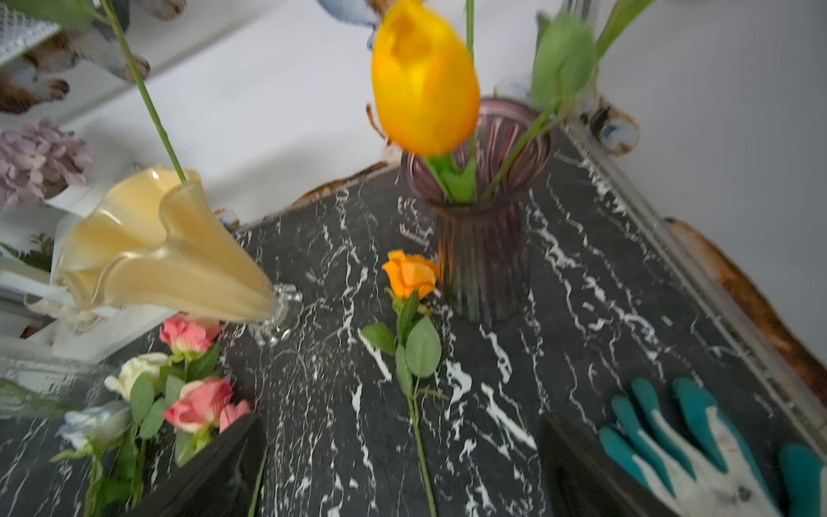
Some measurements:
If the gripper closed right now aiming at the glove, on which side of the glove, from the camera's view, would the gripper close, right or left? left
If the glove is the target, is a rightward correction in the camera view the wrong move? no
